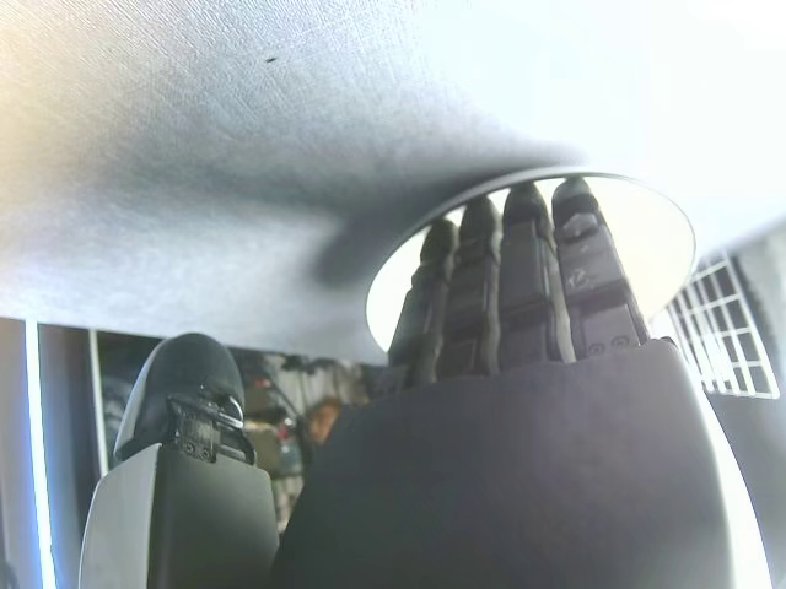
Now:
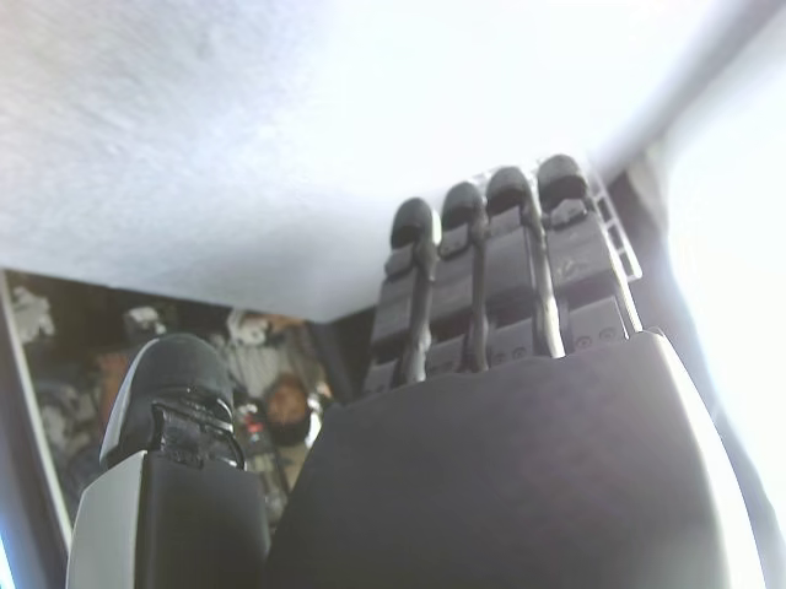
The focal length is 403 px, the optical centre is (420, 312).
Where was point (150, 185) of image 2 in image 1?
[276, 269]
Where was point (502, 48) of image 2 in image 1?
[690, 156]
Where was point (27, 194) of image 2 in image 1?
[152, 275]
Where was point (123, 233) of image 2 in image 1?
[234, 304]
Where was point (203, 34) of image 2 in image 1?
[389, 145]
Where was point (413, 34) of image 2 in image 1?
[606, 145]
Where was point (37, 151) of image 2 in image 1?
[174, 241]
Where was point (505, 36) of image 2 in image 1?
[700, 146]
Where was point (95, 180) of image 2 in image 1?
[223, 265]
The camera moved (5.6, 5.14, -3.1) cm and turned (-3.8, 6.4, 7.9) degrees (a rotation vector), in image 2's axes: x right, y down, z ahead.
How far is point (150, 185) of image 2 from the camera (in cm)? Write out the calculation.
Match in image 1: (276, 269)
Lens distortion: small
With the camera's turn undone = (276, 269) rotated by (3.8, -6.4, -7.9) degrees = (215, 264)
Shift in y = 264 - 185 = 79 px
Pixels from centre = 264 - 312 = -48 px
Depth = (focal length * move down - pixels from centre * move ahead) / shift = (403 * 5.14 - (-48) * (-3.1)) / 79 = (2071.42 - 148.8) / 79 = 1922.62 / 79 = 24.3 cm
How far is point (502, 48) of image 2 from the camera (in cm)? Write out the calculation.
Match in image 1: (690, 156)
Lens distortion: small
With the camera's turn undone = (690, 156) rotated by (3.8, -6.4, -7.9) degrees = (612, 104)
Shift in x = 612 - 502 = 110 px
Pixels from centre = 612 - 420 = 192 px
Depth = (focal length * move right - pixels from centre * move ahead) / shift = (403 * 5.6 - 192 * (-3.1)) / 110 = (2256.8 - (-595.2)) / 110 = 2852 / 110 = 25.9 cm
